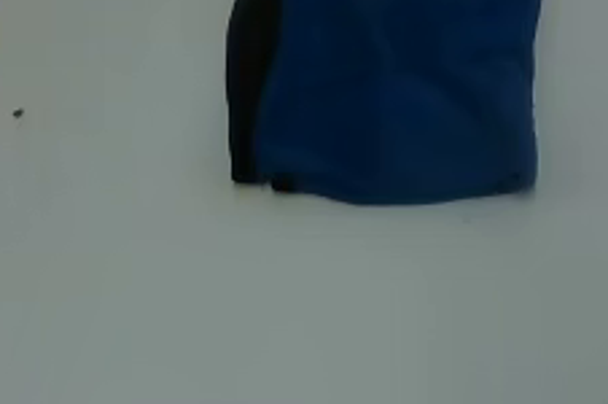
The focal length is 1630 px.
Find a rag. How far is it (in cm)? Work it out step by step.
Pixel: (391, 63)
Edges: (226, 57), (535, 66)
Apparent size = √((535 - 226)² + (66 - 57)²) = 309 px
Real size ≈ 11.0 cm
Distance = focal length × real size / apparent size = 1630 × 11.0 / 309 = 58.0 cm
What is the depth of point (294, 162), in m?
0.56
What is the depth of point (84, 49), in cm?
60.2
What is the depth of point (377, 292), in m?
0.54
